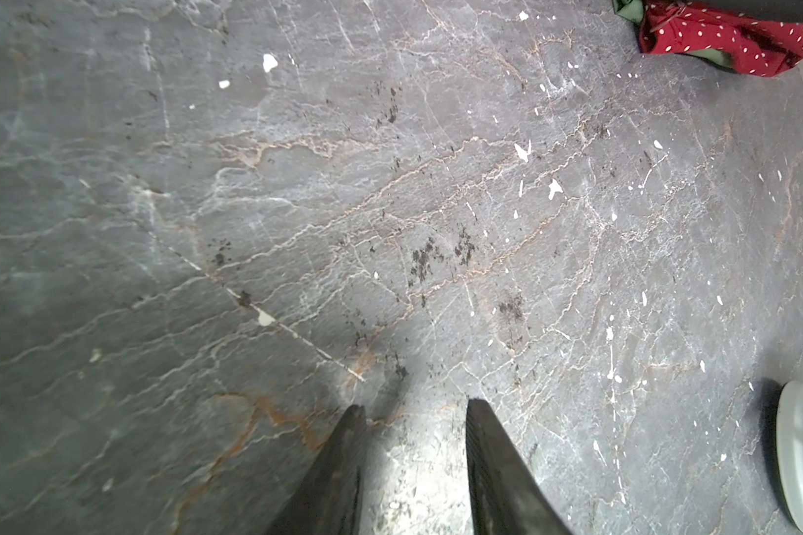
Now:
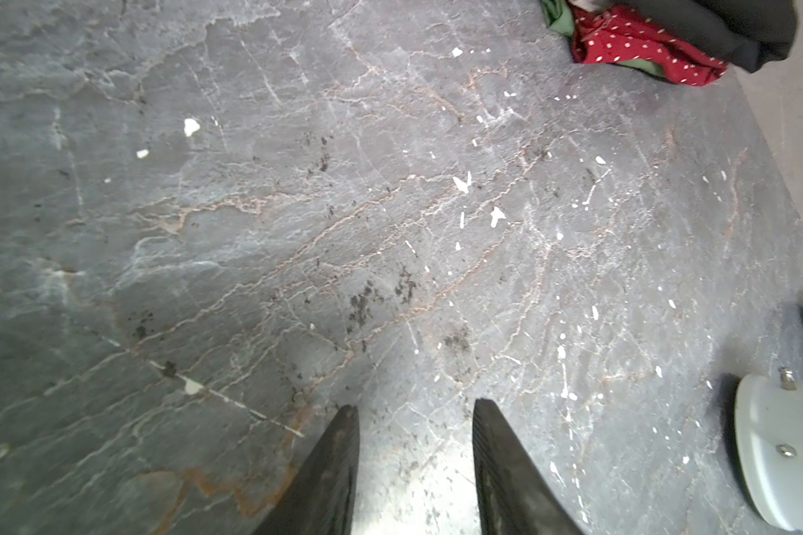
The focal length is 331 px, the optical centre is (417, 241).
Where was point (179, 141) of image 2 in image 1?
[258, 76]
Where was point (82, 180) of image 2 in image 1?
[169, 104]
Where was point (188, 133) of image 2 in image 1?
[267, 69]
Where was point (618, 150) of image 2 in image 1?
[676, 136]
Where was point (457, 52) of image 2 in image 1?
[523, 16]
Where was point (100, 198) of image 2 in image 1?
[185, 123]
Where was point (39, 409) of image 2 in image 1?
[128, 320]
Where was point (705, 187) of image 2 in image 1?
[760, 185]
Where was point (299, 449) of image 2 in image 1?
[360, 392]
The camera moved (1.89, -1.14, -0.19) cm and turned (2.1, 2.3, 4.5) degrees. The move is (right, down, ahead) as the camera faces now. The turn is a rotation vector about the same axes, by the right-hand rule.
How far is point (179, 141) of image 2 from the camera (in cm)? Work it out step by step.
In image 1: (258, 76)
Lens distortion: small, but non-square pixels can throw off triangulation
Depth by eye ≈ 11.0 cm
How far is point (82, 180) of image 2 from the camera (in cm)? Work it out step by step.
In image 1: (169, 104)
Lens distortion: small, but non-square pixels can throw off triangulation
Depth by eye ≈ 9.6 cm
